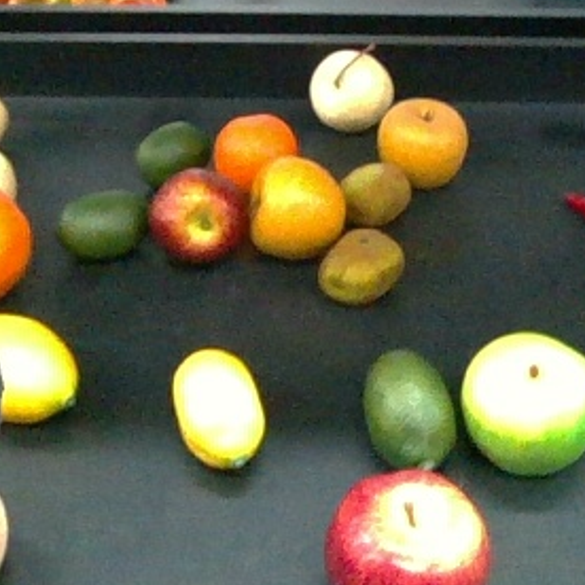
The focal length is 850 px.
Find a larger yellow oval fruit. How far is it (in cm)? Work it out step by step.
Position in the image: (219, 412)
Opposite edges: (176, 418), (258, 398)
Size in the image = sqrt((258 - 176)^2 + (418 - 398)^2) = 84 px
Actual size: about 5.7 cm
Distance = focal length * actual size / size in the image = 850 * 5.7 / 84 = 57.7 cm
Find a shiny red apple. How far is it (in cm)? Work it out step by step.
Position in the image: (408, 543)
Opposite edges: (325, 557), (492, 557)
Size in the image = 492 - 325 = 167 px
Actual size: about 8.9 cm
Distance = focal length * actual size / size in the image = 850 * 8.9 / 167 = 45.3 cm
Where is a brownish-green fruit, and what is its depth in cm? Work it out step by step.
Position in the image: (361, 268)
Opposite edges: (330, 298), (392, 237)
Size in the image = sqrt((392 - 330)^2 + (298 - 237)^2) = 87 px
Actual size: about 7.5 cm
Distance = focal length * actual size / size in the image = 850 * 7.5 / 87 = 73.3 cm
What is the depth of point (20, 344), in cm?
58.9
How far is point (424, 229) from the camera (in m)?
0.790
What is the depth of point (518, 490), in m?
0.535
